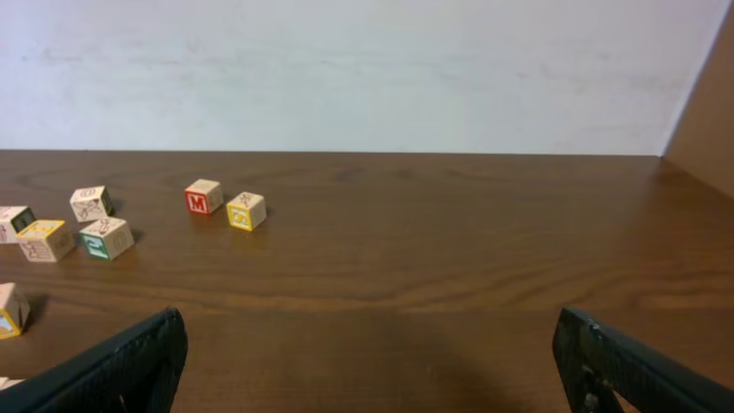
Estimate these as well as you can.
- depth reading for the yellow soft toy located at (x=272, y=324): Not visible
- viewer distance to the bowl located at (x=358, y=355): Bowl not found
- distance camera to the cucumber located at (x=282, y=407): Not visible
